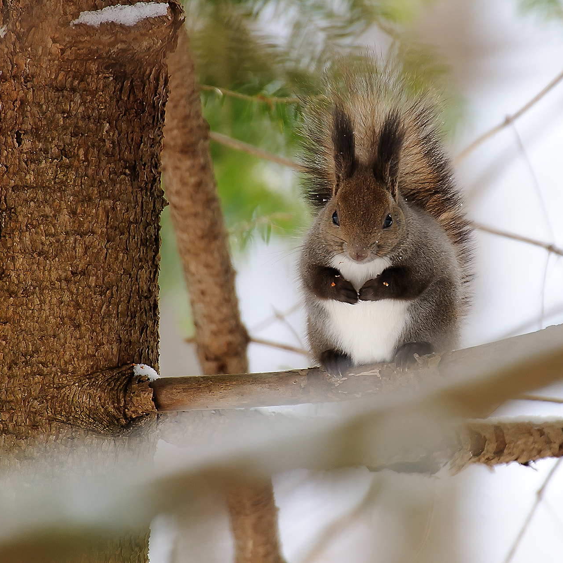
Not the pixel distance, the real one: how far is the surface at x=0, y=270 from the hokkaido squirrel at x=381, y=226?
30.8cm

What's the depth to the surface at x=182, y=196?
84.0cm

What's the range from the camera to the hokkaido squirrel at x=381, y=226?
85.0cm

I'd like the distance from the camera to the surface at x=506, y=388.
35.7cm

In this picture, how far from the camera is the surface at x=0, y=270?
63.5cm

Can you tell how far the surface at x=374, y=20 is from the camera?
84.5cm

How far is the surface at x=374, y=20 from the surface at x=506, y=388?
53.5cm

